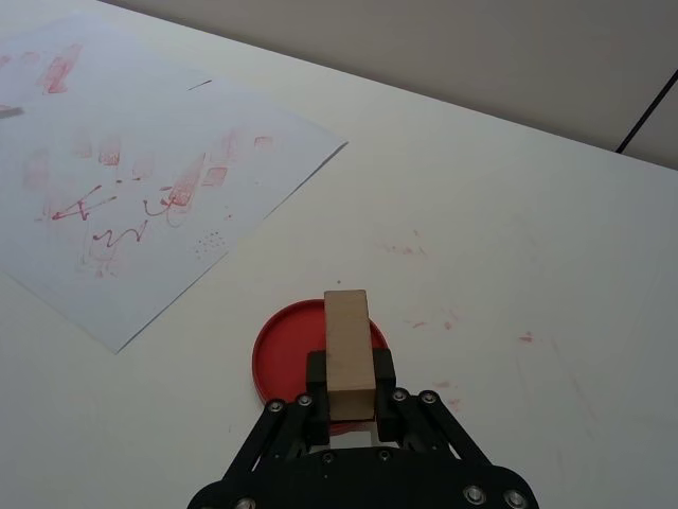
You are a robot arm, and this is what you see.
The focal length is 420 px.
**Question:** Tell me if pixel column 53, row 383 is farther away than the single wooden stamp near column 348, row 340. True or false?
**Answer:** True

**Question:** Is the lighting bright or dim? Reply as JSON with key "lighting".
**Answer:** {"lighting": "dim"}

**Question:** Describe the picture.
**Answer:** A black gripper holds a wooden block over a round red dish on a white surface, beside a sheet of paper with red marks.

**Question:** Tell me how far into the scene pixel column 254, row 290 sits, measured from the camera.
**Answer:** 23.4 centimeters or so.

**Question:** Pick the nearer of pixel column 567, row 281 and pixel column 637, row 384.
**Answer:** Looks like pixel column 637, row 384.

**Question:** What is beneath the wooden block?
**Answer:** A round red dish is beneath the wooden block.

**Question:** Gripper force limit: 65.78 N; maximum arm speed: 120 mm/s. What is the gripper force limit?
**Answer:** 65.78 N

